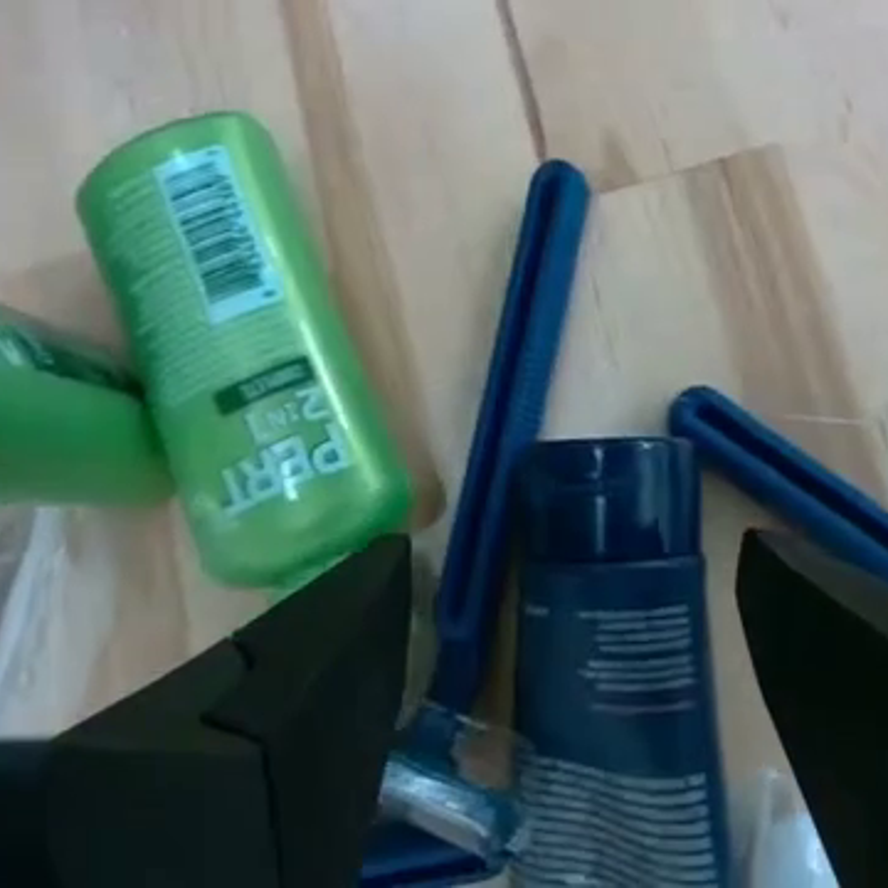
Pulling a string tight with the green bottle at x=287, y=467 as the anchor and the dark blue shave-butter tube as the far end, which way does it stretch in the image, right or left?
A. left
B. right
B.
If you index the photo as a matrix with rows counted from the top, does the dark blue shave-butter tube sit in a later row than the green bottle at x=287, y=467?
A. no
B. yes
B.
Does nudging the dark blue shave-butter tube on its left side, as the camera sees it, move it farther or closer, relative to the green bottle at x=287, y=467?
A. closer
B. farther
B.
